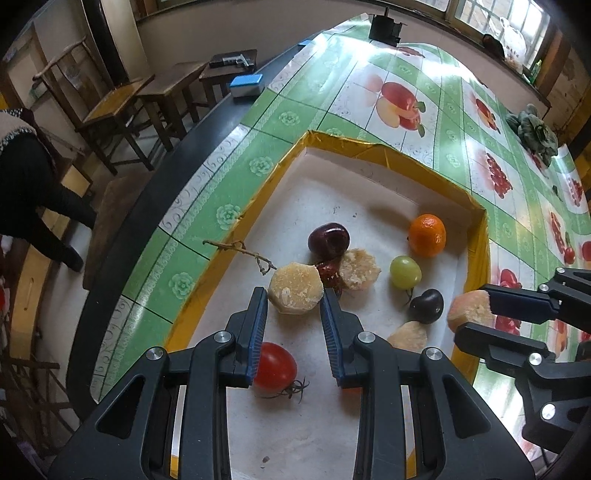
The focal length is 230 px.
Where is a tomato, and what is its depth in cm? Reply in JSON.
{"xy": [277, 367], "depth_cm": 12.1}
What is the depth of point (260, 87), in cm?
24.8
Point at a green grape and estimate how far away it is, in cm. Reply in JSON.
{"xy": [405, 274], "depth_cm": 15.4}
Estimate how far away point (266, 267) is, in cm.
17.0
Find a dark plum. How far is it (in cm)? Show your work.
Pixel: (329, 240)
Edges: (309, 248), (349, 234)
Apparent span = √((349 − 309)² + (248 − 234)²) = 42 px
True span ≈ 3.0 cm
Distance from the camera = focal length × true span ÷ apparent span = 230 × 3.0 ÷ 42 = 16.4 cm
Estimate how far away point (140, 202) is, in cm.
19.4
